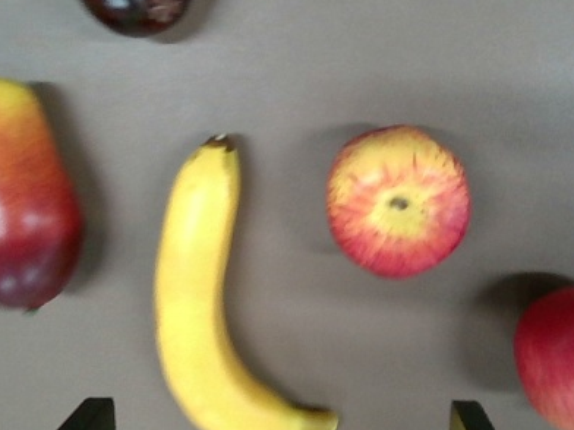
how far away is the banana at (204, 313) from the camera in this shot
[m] 0.309 m.
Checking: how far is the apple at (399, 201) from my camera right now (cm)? 25.8 cm.
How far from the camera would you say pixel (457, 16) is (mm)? 297 mm.
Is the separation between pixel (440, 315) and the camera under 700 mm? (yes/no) Yes.
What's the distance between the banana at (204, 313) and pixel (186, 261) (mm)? 31 mm.
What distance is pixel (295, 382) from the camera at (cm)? 35.2 cm.
